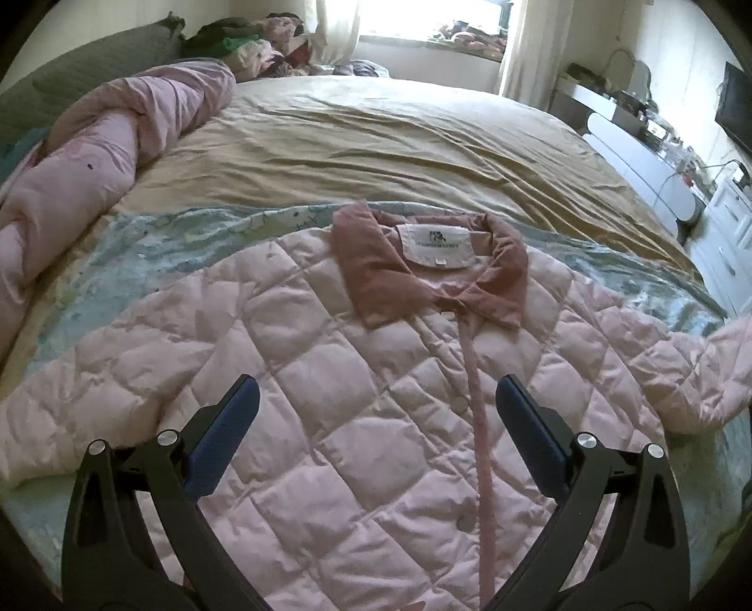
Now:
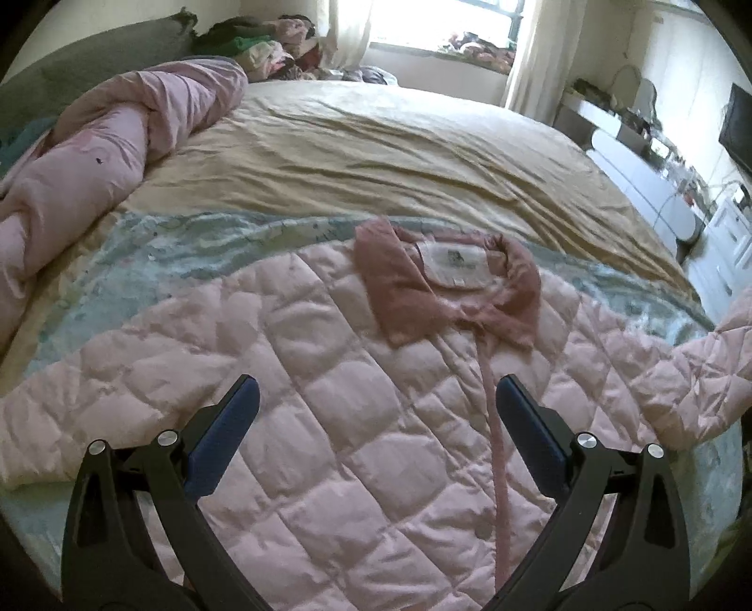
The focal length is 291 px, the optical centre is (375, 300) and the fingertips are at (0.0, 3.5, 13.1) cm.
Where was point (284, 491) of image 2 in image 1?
[256, 476]
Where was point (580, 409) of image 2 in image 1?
[575, 393]
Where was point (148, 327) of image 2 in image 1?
[134, 320]
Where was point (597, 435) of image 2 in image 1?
[595, 430]
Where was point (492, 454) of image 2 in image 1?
[475, 440]
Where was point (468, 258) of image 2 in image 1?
[450, 237]
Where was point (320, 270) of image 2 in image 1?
[296, 256]
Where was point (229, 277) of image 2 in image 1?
[210, 267]
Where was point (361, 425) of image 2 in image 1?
[334, 409]
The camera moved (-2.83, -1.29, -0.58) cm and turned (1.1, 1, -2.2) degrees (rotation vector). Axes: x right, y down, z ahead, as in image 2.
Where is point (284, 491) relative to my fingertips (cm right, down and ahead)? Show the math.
Match in image 1: (256, 476)
Lens distortion: too large to triangulate
Depth ≈ 17.5 cm
Right of the camera ≈ -6.9 cm
Down from the camera ≈ 14.4 cm
From the fingertips = (right, down, depth) - fingertips = (-6.9, 14.4, 17.5) - (0.0, 3.5, 13.1) = (-6.9, 10.9, 4.4) cm
Would the fingertips close on that exact spot? no
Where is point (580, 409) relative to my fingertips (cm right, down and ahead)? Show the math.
Match in image 1: (575, 393)
Lens distortion: too large to triangulate
Depth ≈ 23.4 cm
Right of the camera ≈ 21.7 cm
Down from the camera ≈ 11.6 cm
From the fingertips = (right, down, depth) - fingertips = (21.7, 11.6, 23.4) - (0.0, 3.5, 13.1) = (21.7, 8.1, 10.3) cm
Would the fingertips close on that exact spot? no
